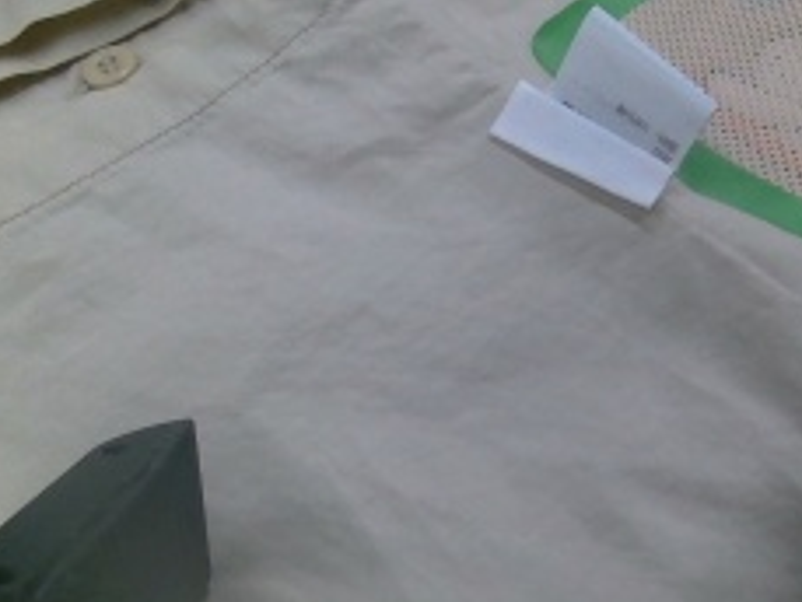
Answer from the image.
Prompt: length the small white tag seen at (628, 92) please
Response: 2.4 centimeters.

